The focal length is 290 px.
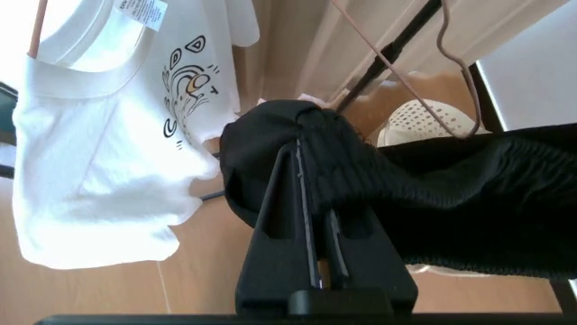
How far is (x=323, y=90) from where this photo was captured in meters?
1.270

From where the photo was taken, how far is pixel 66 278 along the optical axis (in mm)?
1093

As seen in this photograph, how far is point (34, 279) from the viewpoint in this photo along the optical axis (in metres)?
1.078

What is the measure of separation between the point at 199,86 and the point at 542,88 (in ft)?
4.510

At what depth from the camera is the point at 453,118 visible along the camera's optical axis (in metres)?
1.164

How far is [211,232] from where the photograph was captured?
1.197 m

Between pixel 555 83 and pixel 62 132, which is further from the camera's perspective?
pixel 555 83

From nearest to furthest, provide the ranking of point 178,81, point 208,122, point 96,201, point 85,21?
1. point 85,21
2. point 96,201
3. point 178,81
4. point 208,122

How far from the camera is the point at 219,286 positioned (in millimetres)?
1158

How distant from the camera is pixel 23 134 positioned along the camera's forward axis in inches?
7.59

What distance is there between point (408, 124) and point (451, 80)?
1.539 feet

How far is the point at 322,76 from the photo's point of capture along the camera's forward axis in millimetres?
1157

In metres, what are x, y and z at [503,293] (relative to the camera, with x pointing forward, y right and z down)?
(1.336, 0.971, 0.583)

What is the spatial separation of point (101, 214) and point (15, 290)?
46.98 inches

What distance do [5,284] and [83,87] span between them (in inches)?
51.90

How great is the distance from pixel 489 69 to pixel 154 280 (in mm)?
1761

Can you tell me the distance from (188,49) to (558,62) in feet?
4.569

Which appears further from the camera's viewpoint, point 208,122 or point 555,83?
point 555,83

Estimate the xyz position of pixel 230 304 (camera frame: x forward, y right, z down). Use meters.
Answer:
(1.144, -0.235, 0.544)

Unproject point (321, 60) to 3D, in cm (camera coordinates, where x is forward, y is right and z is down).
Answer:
(105.5, 11.2, -37.7)

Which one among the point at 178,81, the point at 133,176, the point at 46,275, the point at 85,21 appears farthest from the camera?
the point at 46,275

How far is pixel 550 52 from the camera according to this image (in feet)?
3.768

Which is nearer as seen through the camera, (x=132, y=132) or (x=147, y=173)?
(x=132, y=132)
